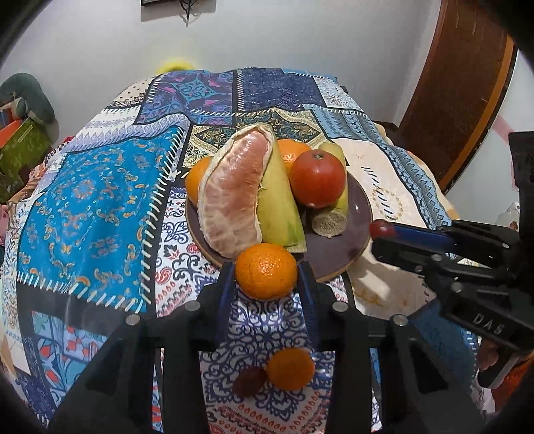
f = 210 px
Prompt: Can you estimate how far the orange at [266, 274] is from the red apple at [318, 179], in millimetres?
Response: 83 mm

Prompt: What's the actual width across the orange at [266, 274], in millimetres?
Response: 35 mm

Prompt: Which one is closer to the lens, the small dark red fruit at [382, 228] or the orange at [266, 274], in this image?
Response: the orange

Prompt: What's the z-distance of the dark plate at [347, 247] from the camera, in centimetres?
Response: 17.8 cm

